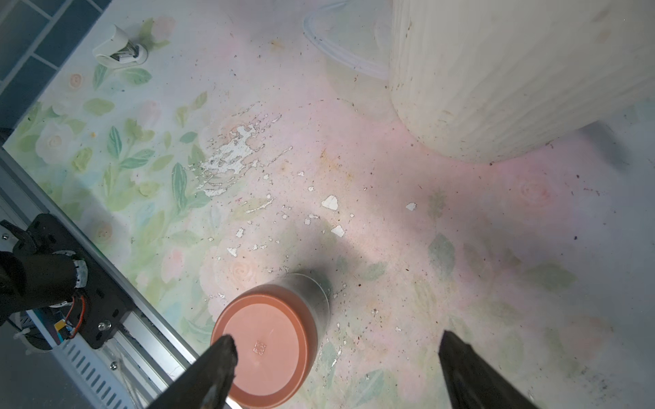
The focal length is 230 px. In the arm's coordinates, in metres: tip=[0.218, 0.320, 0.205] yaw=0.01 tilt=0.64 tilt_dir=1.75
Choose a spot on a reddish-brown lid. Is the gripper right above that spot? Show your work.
Reddish-brown lid: at (267, 320)
Going straight down, the gripper lands at: (351, 282)
Gap right in the image ≈ -0.060 m
Gap up in the image ≈ -0.013 m
Image right, in the arm's axes = (cos(yaw), sin(yaw)) = (cos(0.01), sin(0.01)) = (1.000, 0.010)
Image up, in the arm's axes = (-sin(yaw), cos(yaw)) = (-0.010, 1.000)
Move = gap right × image right + gap up × image up = -0.060 × (1.000, 0.010) + (-0.013) × (-0.010, 1.000) = (-0.060, -0.014) m
Target = tip + move = (0.218, 0.320) + (-0.060, -0.014) = (0.158, 0.306) m
Distance to move = √((-0.060)² + (-0.014)²) = 0.062 m
Lined up (within 0.02 m)? 0.062 ≥ 0.02, so no
